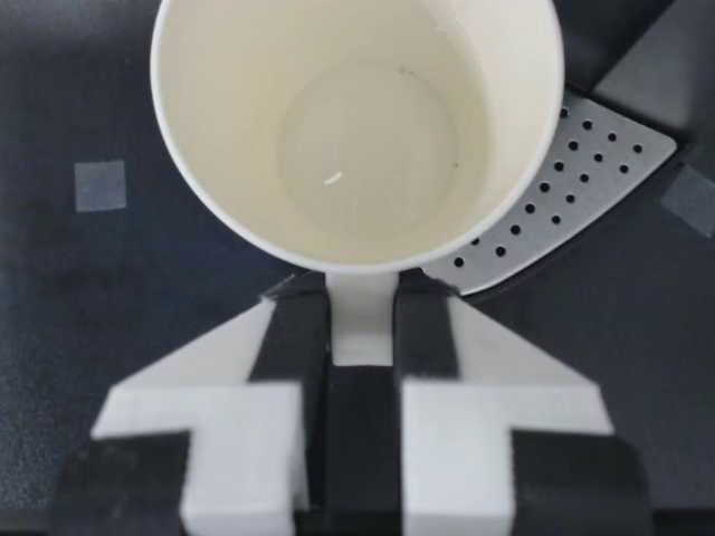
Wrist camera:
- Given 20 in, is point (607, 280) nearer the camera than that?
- yes
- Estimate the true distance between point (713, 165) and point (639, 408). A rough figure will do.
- 4 in
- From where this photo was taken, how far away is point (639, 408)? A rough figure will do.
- 10 in
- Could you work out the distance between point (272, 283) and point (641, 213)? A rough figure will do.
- 6 in
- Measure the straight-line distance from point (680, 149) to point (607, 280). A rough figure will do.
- 2 in
